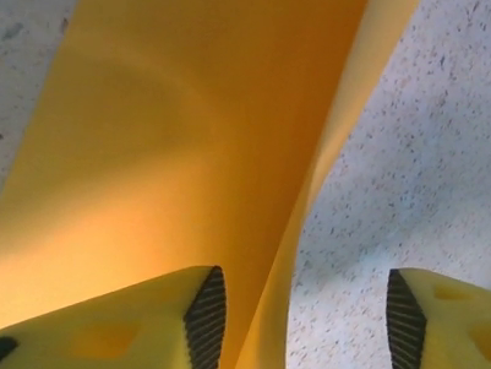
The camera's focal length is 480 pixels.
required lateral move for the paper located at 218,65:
left
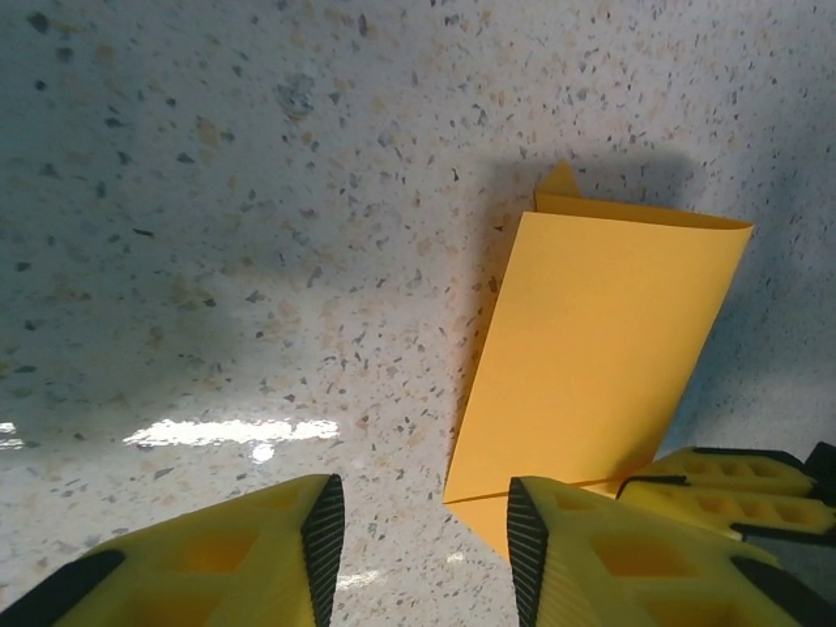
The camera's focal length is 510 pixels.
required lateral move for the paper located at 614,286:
right
